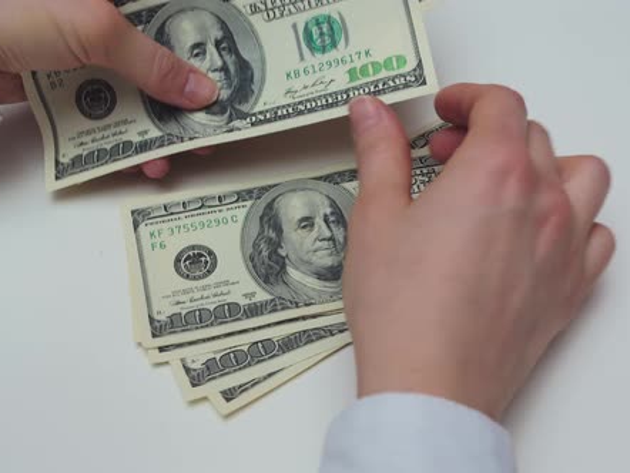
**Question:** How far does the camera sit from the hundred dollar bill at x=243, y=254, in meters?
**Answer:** Close to 0.557 meters.

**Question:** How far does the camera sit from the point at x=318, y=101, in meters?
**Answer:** Close to 0.562 meters.

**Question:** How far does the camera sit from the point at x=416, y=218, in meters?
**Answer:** Close to 0.468 meters.

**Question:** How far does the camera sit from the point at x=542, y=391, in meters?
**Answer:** Close to 0.509 meters.

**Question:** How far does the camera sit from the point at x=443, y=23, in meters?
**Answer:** Close to 0.606 meters.

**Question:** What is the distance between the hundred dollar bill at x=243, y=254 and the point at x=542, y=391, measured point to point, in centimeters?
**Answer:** About 14.8 centimeters, straight-line.

